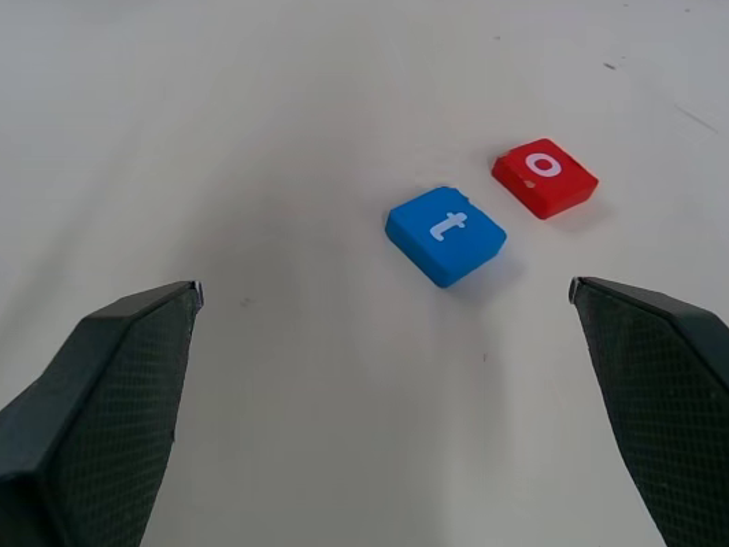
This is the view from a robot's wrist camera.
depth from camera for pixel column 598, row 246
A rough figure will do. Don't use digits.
twenty centimetres
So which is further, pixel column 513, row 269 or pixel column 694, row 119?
pixel column 694, row 119
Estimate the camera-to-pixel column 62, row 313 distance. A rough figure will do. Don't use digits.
fifteen centimetres
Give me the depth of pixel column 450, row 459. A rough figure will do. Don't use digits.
fourteen centimetres
